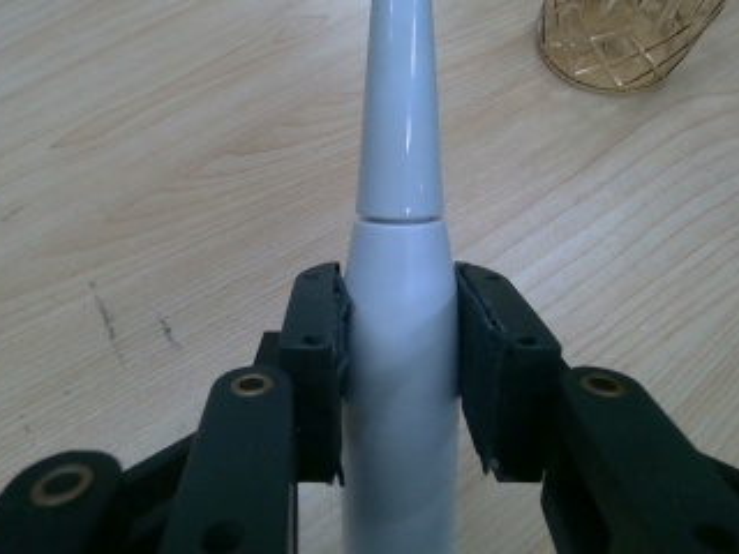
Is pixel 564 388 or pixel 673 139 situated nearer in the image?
pixel 564 388

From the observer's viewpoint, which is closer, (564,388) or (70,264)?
(564,388)

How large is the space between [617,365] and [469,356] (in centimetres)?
13.2

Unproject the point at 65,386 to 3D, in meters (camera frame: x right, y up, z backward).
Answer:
(-0.121, -0.044, -0.193)

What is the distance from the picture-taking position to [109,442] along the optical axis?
18.5 centimetres

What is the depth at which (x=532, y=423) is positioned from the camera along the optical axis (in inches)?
3.08

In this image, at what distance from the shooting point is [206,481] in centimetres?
5.4

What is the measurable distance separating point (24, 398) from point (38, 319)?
33 mm

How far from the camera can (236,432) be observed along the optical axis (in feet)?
0.202

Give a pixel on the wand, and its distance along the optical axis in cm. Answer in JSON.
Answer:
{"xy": [400, 231], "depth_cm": 8.7}

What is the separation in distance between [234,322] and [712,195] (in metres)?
0.215

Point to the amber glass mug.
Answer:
[626, 38]

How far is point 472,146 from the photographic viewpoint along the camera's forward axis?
237 millimetres

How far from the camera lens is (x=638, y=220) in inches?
8.72

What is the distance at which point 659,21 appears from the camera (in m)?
0.214

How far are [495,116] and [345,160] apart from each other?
76 millimetres

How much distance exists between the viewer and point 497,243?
0.218 meters

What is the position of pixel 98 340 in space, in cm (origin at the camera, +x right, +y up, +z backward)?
(-11.2, -2.6, -20.1)

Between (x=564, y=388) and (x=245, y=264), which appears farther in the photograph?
(x=245, y=264)
